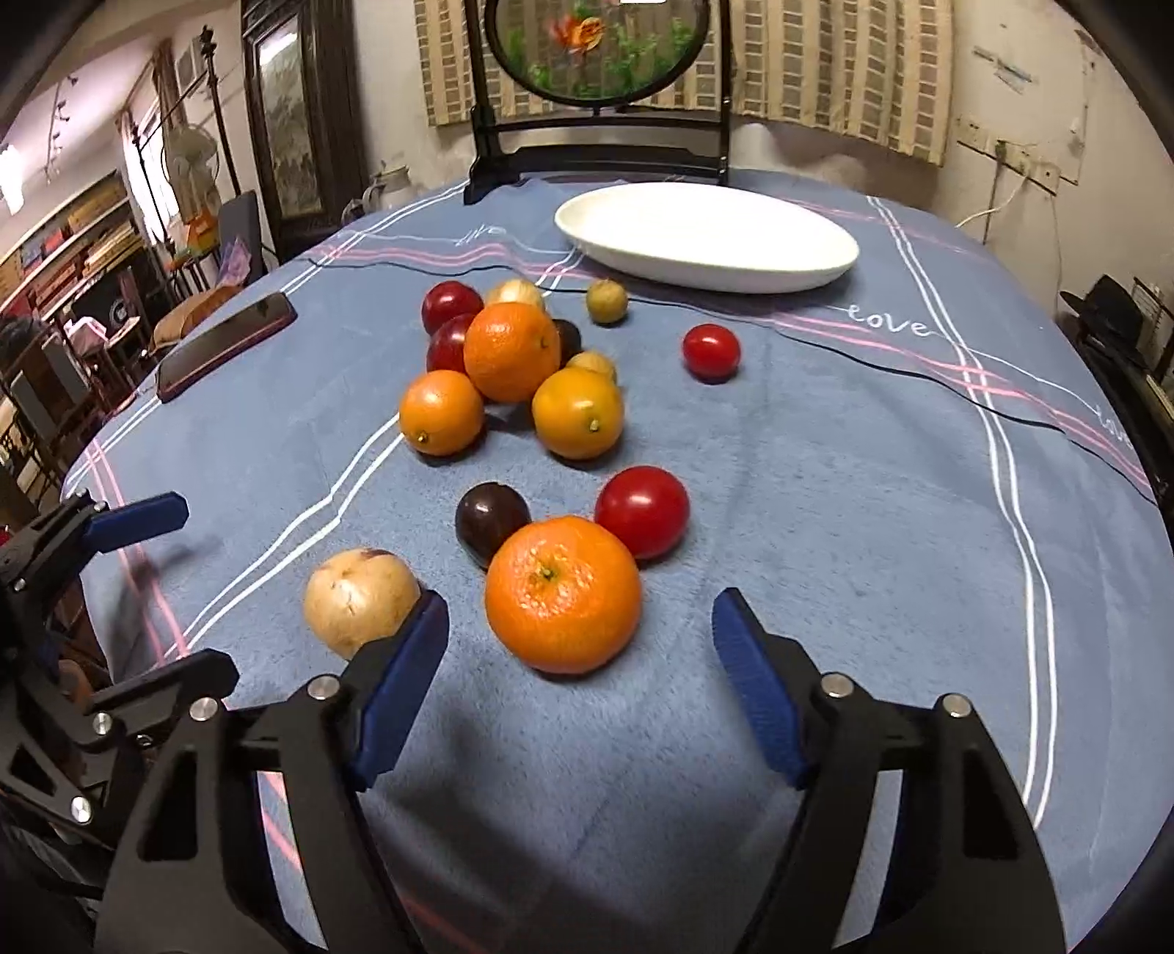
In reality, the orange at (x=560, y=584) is 0.042 m wide.
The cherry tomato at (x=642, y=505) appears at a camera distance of 0.141 m.
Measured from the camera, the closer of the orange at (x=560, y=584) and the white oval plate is the orange.
